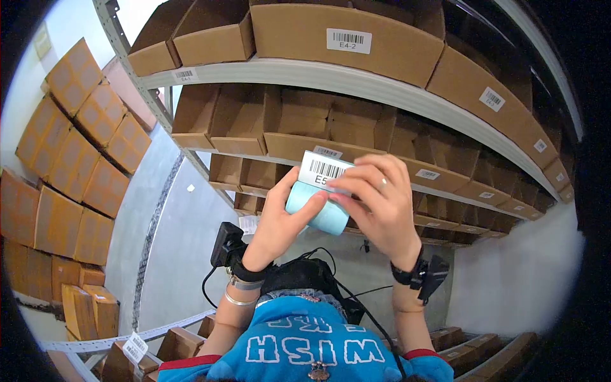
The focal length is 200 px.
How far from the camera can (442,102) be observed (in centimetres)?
27.8

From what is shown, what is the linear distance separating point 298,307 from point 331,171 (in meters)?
0.317

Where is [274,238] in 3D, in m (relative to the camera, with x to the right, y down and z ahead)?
(-0.020, 0.060, 0.219)

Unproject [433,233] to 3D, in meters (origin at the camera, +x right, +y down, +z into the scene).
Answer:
(1.076, 0.352, 1.167)

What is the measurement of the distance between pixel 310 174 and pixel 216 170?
0.865m

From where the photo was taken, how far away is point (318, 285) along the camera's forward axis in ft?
1.714

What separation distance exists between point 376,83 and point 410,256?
0.296 metres

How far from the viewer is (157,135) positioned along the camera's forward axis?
200.5cm

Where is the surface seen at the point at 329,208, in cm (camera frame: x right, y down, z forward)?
(4.4, 2.5, 22.3)

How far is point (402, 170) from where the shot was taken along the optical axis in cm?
19.0

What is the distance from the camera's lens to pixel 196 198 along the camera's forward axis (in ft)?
5.491

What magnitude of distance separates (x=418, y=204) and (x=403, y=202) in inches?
30.91

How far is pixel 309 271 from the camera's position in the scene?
1.743ft

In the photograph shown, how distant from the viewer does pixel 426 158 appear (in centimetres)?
55.6

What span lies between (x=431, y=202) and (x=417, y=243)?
0.885 metres

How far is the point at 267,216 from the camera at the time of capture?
23.0 cm

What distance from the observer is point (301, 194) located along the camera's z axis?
0.752 ft

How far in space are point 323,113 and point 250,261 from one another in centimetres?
46.2
